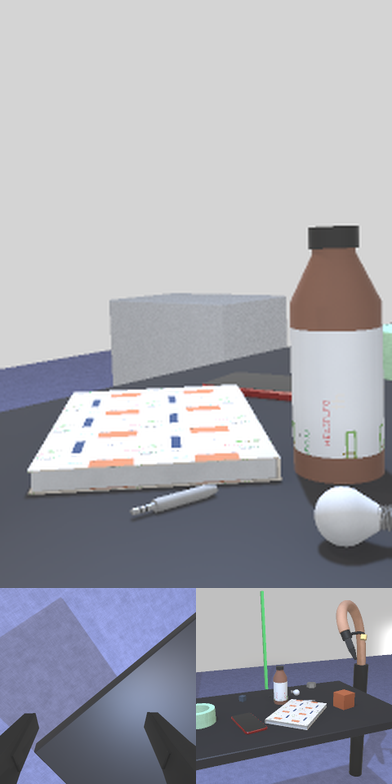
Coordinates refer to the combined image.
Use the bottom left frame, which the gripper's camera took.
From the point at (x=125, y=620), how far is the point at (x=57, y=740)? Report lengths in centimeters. about 102.2 centimeters
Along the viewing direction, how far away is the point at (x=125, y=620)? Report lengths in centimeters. about 104.0 centimeters
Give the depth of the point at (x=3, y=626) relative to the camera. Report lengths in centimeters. about 83.8 centimeters
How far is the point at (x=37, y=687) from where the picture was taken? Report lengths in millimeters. about 917 millimeters
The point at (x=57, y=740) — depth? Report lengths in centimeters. about 21.2 centimeters
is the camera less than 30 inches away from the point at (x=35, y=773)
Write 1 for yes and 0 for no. 0
